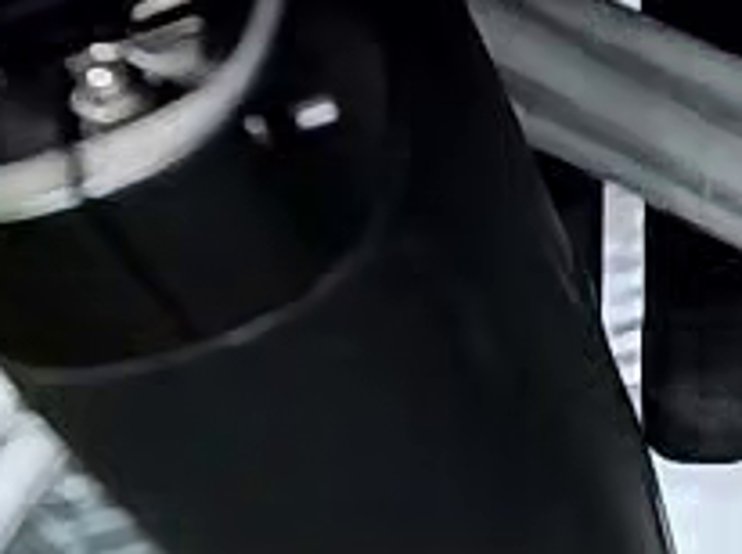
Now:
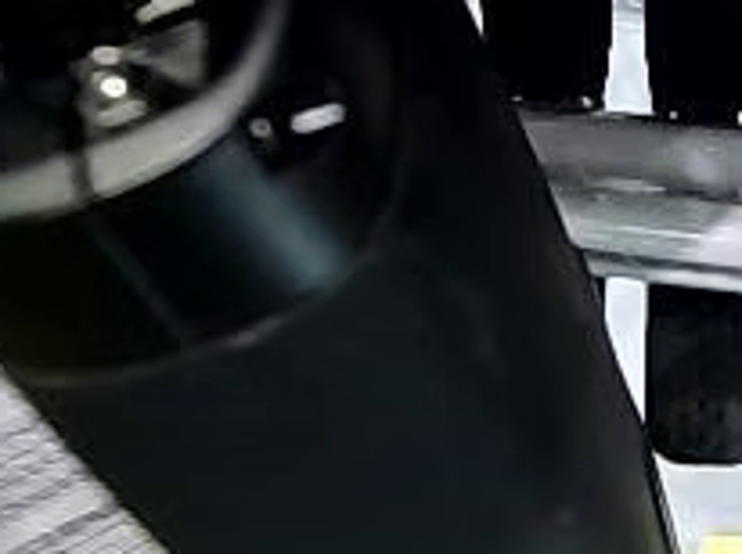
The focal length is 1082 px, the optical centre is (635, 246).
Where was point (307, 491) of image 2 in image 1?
on the gripper
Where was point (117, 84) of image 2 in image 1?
moved
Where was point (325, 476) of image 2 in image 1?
on the gripper
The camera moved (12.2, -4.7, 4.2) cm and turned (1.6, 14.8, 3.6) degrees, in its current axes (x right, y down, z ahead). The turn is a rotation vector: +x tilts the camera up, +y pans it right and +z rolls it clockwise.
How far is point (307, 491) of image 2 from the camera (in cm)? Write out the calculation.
In image 1: it moves with the camera, so can't triangulate
Depth ≈ 6.9 cm
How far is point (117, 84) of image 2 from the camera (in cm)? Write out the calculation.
In image 1: it moved, so can't triangulate
Depth ≈ 5.6 cm
